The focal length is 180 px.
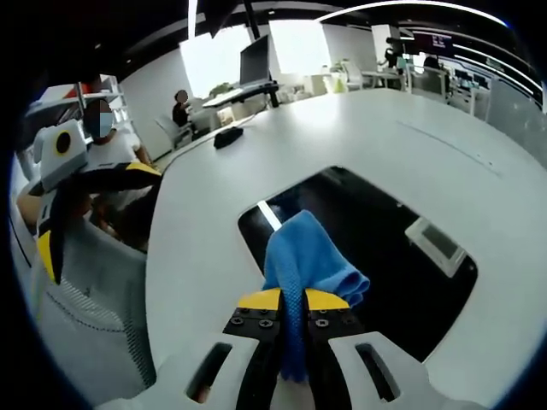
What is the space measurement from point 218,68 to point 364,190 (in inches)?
180.16

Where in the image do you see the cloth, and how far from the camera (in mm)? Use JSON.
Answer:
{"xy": [303, 252], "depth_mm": 124}

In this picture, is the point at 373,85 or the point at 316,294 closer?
the point at 316,294

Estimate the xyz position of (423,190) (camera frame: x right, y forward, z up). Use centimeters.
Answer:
(17.1, 17.6, 2.3)

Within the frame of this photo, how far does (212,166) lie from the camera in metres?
0.341

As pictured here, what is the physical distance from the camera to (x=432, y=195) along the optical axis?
16.8 centimetres

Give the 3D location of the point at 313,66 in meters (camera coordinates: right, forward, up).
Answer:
(0.748, 3.741, 3.891)

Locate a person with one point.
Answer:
[182, 107]

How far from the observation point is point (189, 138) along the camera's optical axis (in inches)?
78.96

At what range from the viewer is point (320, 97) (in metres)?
0.670

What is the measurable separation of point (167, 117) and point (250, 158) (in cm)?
255.3

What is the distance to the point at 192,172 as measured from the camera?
0.353 metres

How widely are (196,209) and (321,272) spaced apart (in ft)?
0.679

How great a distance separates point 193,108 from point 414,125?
8.660 feet

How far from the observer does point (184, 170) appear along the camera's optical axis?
1.231 feet

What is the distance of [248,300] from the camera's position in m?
0.088

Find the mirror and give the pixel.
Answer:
(385, 256)

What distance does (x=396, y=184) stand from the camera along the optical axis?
0.640 feet

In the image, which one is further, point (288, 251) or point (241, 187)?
point (241, 187)

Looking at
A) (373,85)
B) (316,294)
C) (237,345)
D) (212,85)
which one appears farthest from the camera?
(212,85)
